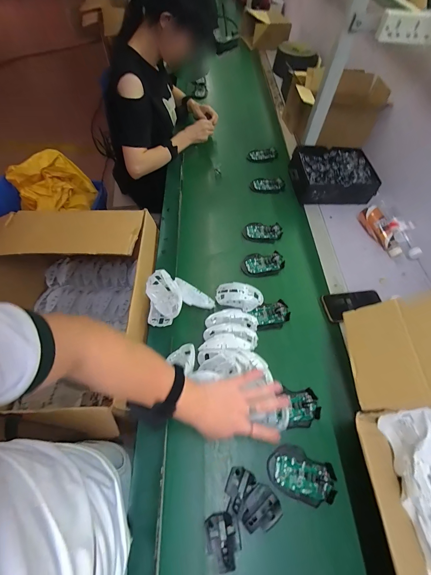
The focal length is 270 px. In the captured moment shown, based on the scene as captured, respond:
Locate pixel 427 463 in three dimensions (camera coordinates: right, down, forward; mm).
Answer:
(312, 254, 420)

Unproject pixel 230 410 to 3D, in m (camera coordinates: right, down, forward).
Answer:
(0.024, 0.194, 0.456)

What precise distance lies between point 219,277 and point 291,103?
0.80 metres

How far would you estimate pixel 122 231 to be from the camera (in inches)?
30.06

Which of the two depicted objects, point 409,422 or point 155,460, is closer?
point 409,422

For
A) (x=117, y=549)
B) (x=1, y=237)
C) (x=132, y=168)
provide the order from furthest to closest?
(x=132, y=168) > (x=1, y=237) > (x=117, y=549)

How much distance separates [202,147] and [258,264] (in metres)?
0.55

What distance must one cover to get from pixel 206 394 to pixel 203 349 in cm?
12.3

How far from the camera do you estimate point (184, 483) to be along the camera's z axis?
0.50m

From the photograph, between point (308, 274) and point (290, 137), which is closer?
point (308, 274)

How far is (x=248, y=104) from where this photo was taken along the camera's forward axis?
1361 mm

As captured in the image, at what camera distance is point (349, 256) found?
76.8cm

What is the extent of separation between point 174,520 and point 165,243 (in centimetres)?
58.1

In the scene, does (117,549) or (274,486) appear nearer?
(117,549)

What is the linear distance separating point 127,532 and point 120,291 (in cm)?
57.6

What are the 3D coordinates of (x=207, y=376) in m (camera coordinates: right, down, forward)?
(-0.014, 0.158, 0.517)

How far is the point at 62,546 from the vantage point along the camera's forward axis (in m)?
0.28

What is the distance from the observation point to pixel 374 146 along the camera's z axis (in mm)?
943

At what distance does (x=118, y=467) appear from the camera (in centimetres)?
47.0

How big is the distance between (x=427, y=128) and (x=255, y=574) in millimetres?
1216

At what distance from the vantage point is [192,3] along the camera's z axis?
63.1 cm

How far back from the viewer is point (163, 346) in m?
0.60

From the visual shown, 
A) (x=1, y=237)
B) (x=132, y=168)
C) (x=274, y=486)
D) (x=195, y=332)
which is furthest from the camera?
(x=132, y=168)
